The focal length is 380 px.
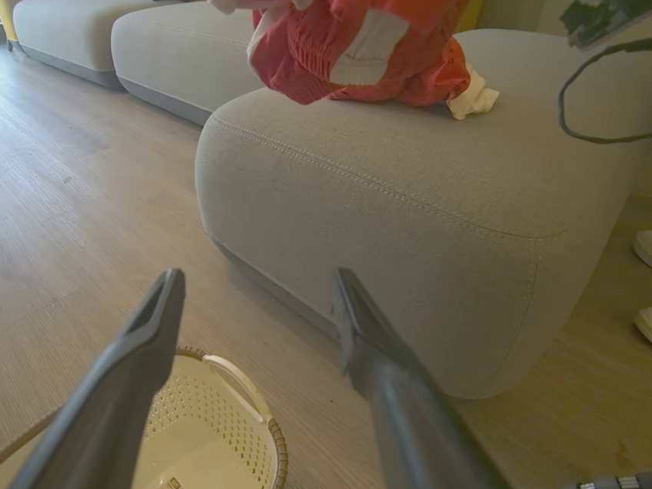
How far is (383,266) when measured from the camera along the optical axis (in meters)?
0.450

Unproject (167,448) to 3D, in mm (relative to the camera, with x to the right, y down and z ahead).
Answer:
(-214, 279, 486)

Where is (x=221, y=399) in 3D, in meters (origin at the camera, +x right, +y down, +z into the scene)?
(-0.131, 0.196, 0.462)

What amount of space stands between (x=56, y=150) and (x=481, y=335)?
1.357 meters

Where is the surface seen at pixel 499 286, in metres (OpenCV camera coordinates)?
(0.166, 0.041, 0.393)

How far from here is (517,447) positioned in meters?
0.568

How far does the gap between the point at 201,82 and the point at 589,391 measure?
1.230 metres

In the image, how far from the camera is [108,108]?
1463 millimetres

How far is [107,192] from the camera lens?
3.186 feet

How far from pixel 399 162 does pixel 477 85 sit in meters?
0.175

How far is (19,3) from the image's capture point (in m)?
1.851

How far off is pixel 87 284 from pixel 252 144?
1.584ft

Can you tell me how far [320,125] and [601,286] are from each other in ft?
2.403

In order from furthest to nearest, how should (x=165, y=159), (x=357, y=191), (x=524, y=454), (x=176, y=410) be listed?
(x=165, y=159)
(x=524, y=454)
(x=176, y=410)
(x=357, y=191)

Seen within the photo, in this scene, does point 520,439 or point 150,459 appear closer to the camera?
point 150,459

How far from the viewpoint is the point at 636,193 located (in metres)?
1.180

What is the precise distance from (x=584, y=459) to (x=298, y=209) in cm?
53.4

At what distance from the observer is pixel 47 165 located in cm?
106.7

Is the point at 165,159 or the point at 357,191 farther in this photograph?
the point at 165,159

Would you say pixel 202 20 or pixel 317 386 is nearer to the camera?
pixel 317 386

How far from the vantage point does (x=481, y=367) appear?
1.471 feet

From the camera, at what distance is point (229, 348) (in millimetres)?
636

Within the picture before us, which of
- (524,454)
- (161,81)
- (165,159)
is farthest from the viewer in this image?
(161,81)
